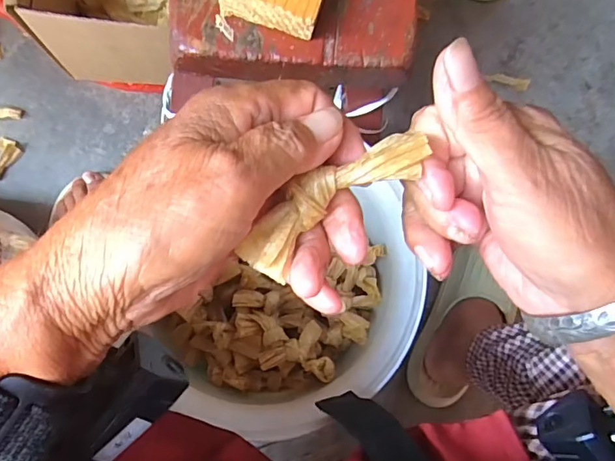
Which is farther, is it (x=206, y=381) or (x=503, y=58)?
(x=503, y=58)

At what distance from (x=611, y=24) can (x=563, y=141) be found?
0.714 m

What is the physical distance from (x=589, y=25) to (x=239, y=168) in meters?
0.779

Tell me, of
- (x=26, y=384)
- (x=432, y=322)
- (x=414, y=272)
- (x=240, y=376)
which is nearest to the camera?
(x=26, y=384)

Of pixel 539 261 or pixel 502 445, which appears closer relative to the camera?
pixel 539 261

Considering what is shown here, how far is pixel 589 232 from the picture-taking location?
0.164m

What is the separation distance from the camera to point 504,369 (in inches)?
17.83

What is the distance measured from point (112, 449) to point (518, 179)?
0.648 feet

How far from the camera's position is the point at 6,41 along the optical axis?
62.7cm

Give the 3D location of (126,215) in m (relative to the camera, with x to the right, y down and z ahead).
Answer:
(-0.056, -0.005, 0.147)

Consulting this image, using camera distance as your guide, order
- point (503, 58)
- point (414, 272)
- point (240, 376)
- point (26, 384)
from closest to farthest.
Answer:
1. point (26, 384)
2. point (414, 272)
3. point (240, 376)
4. point (503, 58)

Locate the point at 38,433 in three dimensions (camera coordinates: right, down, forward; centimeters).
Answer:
(-8.7, 6.6, 15.5)

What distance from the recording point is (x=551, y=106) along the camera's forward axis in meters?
0.700

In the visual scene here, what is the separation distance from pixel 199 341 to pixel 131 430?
265 millimetres

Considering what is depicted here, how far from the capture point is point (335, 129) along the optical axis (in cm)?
18.4

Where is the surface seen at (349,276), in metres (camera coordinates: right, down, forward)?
(0.043, 0.047, 0.481)

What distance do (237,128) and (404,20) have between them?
0.112 meters

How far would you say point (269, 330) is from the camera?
441mm

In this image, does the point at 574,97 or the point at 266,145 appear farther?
the point at 574,97

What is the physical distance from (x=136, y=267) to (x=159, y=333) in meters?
0.356

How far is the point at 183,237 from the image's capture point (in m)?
0.147

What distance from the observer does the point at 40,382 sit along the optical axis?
0.505 ft

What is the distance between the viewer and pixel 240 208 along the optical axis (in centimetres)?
15.2
